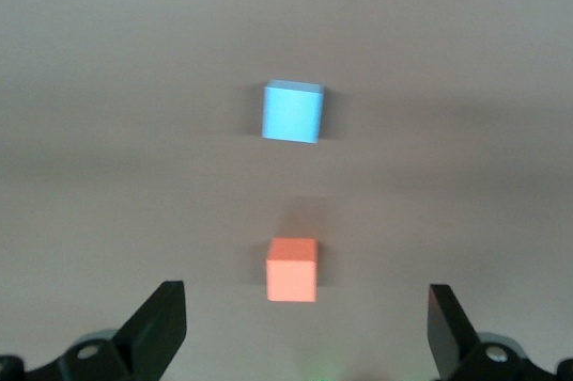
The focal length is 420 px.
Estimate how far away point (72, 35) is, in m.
0.498
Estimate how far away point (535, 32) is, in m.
0.513
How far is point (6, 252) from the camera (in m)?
0.584
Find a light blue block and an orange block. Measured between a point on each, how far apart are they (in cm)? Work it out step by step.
Light blue block: at (291, 102), depth: about 47.8 cm
Orange block: at (291, 258), depth: about 54.7 cm
Offset in the image plane: about 20.0 cm
Depth offset = 54.7 - 47.8 = 6.9 cm
Total distance = sqrt(offset in the image plane^2 + depth offset^2) = sqrt(20.0^2 + 6.9^2) = 21.2 cm
